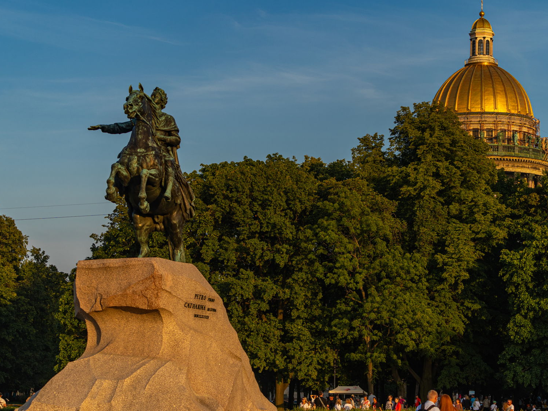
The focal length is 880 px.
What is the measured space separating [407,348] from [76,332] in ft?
52.2

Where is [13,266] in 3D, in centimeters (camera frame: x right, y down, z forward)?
(-1842, 431, 6263)

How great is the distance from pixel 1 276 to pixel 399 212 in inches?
1030

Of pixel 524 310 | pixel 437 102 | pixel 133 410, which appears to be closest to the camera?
pixel 133 410

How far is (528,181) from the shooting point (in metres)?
50.8

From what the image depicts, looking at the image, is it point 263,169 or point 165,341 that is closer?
point 165,341

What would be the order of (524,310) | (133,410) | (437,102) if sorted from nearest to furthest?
(133,410) → (524,310) → (437,102)

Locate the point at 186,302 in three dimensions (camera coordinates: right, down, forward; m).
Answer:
(-1.69, 1.87, 16.97)

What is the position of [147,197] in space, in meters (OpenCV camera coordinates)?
(-2.60, -0.17, 18.22)

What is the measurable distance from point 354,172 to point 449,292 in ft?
34.4

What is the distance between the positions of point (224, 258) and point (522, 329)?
45.9 ft

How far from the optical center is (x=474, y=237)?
4290 centimetres

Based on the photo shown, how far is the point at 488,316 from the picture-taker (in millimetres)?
41198

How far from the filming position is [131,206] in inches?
726

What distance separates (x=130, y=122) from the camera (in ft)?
60.5

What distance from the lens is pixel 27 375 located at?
193ft

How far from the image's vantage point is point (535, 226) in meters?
40.8

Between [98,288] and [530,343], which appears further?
[530,343]

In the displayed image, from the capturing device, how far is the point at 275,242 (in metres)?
43.5

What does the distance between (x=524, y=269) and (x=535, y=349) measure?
3.61 meters

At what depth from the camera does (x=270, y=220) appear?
42263mm

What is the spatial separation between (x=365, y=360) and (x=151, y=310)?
2453cm
